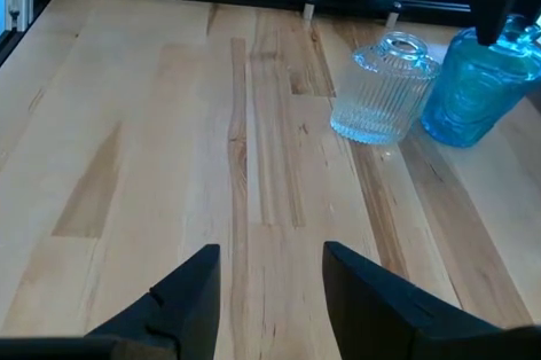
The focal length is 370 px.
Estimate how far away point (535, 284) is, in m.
0.243
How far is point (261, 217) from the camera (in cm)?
25.9
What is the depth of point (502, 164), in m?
0.318
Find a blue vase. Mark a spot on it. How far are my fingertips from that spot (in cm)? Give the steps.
Where the fingertips would meet: at (273, 258), depth ≈ 10.9 cm
Blue vase: at (491, 73), depth ≈ 27.5 cm
Ahead = object depth − fingertip depth = 27.5 − 10.9 = 16.6 cm
Right of the fingertips ≈ 17.9 cm
Down from the fingertips ≈ -10.9 cm
Total distance = √(ahead² + right² + down²) = √(16.6² + 17.9² + (-10.9)²) = 26.7 cm
